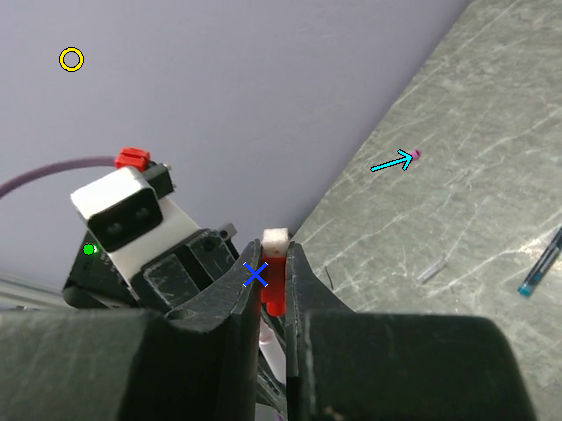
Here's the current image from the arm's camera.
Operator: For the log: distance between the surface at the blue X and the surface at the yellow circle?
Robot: 52.7 centimetres
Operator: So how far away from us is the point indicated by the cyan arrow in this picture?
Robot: 56.0 centimetres
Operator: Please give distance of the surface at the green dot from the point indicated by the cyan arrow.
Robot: 47.5 centimetres
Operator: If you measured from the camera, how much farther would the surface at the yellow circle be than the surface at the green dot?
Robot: 21.5 centimetres
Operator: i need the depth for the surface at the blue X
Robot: 10.6 centimetres
